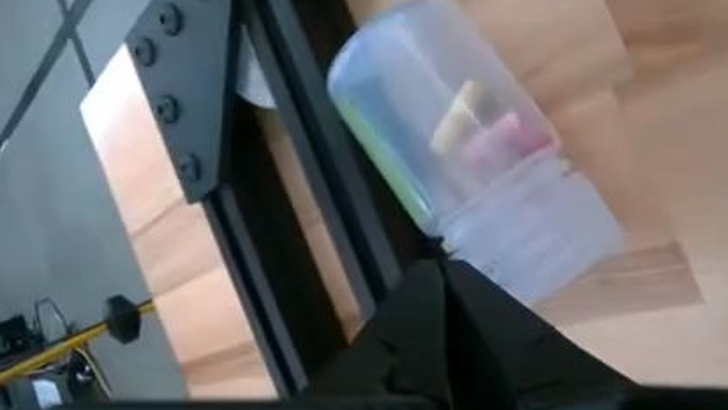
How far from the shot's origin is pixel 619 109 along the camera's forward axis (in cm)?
11.1

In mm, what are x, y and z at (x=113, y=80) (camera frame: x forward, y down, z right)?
(254, -56, -111)

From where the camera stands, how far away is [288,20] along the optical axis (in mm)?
140

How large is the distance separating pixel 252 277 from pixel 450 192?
0.09 m

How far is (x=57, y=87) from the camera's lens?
2.13m

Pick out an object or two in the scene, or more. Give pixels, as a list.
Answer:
- clear plastic bottle [466,143]

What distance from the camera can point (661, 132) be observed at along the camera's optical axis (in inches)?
4.21

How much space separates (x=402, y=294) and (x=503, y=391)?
0.087ft

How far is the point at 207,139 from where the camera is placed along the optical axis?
171mm

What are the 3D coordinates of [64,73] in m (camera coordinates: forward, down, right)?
(2.065, -0.477, -1.076)

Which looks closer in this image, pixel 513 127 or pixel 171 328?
pixel 513 127

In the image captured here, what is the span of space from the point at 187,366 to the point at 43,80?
7.600ft

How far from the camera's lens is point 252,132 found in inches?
7.25

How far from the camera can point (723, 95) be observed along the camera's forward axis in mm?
98

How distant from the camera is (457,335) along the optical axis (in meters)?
0.09

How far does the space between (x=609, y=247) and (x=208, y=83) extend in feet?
0.38

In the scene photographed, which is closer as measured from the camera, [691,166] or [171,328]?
[691,166]

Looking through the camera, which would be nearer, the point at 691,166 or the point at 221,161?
the point at 691,166
